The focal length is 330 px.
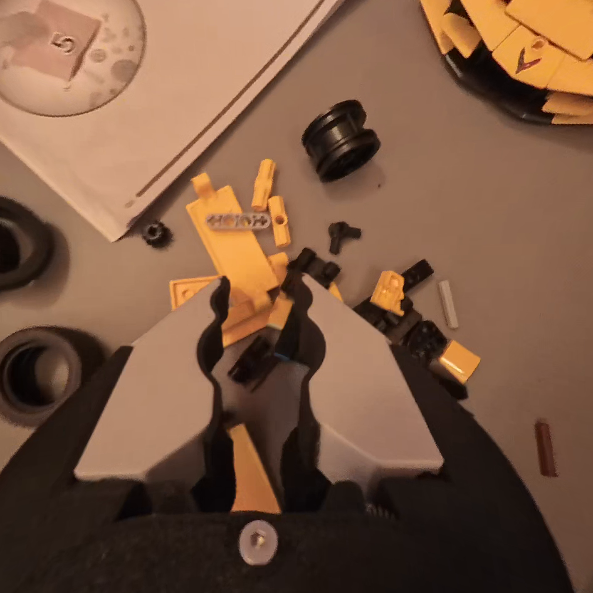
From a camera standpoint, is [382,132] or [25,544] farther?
[382,132]

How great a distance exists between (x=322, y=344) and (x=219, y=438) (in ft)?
0.289

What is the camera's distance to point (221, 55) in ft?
0.567

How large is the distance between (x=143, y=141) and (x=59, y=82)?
0.176 ft

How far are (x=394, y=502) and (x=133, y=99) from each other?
0.654ft

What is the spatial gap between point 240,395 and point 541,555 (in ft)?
0.409

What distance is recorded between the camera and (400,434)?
0.071 meters

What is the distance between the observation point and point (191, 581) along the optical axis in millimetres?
43

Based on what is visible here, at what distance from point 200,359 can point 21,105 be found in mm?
175

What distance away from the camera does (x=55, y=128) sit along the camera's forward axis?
160 millimetres

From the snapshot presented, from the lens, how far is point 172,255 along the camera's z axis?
16.4 centimetres

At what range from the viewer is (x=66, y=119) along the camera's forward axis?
0.528ft

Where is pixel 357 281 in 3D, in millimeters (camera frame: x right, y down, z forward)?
(30, -7, 171)

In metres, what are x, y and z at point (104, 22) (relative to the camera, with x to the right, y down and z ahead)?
(-0.100, -0.141, 0.170)

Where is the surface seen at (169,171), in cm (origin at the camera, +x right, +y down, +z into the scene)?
(-6.3, -6.1, 16.2)

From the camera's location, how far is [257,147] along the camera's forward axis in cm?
17.4

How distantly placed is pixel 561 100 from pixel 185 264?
19.5 cm

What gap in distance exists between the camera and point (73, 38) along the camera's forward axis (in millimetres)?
167

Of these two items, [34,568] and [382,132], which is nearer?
[34,568]

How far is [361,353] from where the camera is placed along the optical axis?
93 millimetres
